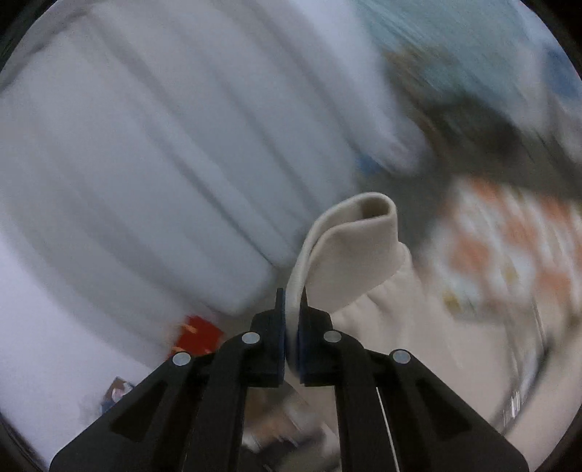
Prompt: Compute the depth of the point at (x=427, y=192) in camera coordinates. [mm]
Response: 1104 mm

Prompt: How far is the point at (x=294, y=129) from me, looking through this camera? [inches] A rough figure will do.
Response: 49 in

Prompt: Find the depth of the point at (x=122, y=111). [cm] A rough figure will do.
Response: 70 cm

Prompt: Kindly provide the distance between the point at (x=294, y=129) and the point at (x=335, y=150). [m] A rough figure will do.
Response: 0.37 m

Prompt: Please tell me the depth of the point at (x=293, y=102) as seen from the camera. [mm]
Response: 1195 mm

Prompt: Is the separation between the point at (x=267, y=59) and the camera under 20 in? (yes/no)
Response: No

